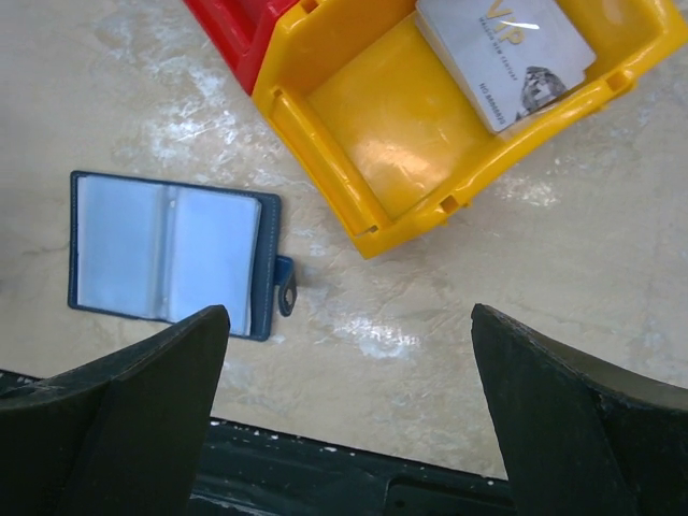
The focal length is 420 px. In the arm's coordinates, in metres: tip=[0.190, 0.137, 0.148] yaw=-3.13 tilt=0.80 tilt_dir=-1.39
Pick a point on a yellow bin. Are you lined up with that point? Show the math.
Yellow bin: at (355, 90)
Where the gripper would land if lowered straight down: (385, 273)
Offset right in the image: about -0.019 m
Offset up in the image: about 0.117 m
Image right, in the arm's axes = (cos(yaw), sin(yaw)) = (cos(-3.13), sin(-3.13)) = (-1.000, -0.012)
Image up, in the arm's axes = (-sin(yaw), cos(yaw)) = (0.012, -1.000)
Move = offset right * image right + offset up * image up = -0.019 * (-1.000, -0.012) + 0.117 * (0.012, -1.000) = (0.020, -0.117) m
New position = tip + move = (0.190, 0.137) + (0.020, -0.117) = (0.210, 0.020) m
Length of the move = sqrt(0.020^2 + (-0.117)^2) = 0.119 m
Lined up (within 0.02 m)? 0.119 >= 0.02, so no
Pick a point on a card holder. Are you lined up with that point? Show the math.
Card holder: at (163, 249)
Where the gripper would land if lowered straight down: (385, 273)
Offset right in the image: about -0.154 m
Offset up in the image: about 0.015 m
Image right, in the arm's axes = (cos(yaw), sin(yaw)) = (cos(-3.13), sin(-3.13)) = (-1.000, -0.012)
Image up, in the arm's axes = (-sin(yaw), cos(yaw)) = (0.012, -1.000)
Move = offset right * image right + offset up * image up = -0.154 * (-1.000, -0.012) + 0.015 * (0.012, -1.000) = (0.154, -0.013) m
New position = tip + move = (0.190, 0.137) + (0.154, -0.013) = (0.344, 0.124) m
Length of the move = sqrt(0.154^2 + (-0.013)^2) = 0.155 m
Lined up (within 0.02 m)? 0.155 >= 0.02, so no
